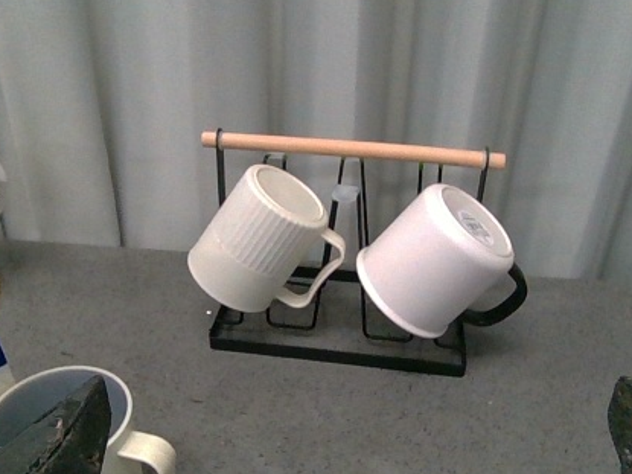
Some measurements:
(1) Distance from the jaw tips to the wooden bar near x=230, y=140 along the approach axis? A rough figure will do.
Solution: about 41 cm
(2) Is the wooden bar near x=230, y=140 leftward or rightward of the gripper?
Solution: left
